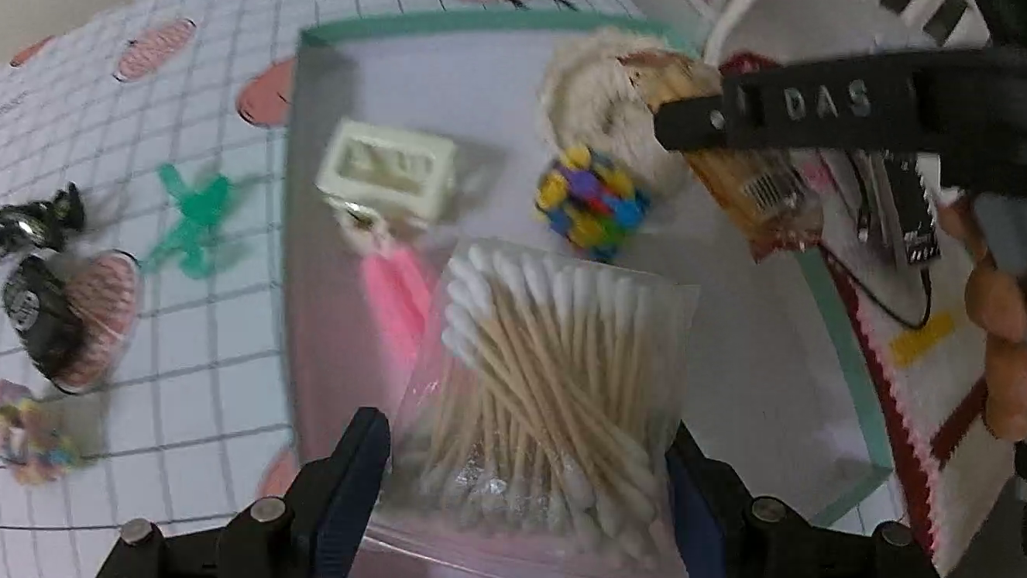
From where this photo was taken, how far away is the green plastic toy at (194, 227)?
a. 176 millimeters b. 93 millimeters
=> a
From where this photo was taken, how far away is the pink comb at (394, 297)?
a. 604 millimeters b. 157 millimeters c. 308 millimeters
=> b
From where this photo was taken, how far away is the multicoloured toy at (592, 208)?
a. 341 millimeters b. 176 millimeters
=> b
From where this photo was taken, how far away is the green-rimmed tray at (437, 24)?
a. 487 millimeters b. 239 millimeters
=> b
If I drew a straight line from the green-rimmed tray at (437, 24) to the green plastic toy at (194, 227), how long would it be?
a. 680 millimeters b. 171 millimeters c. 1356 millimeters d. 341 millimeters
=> b
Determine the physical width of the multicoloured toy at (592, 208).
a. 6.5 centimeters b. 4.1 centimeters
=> b
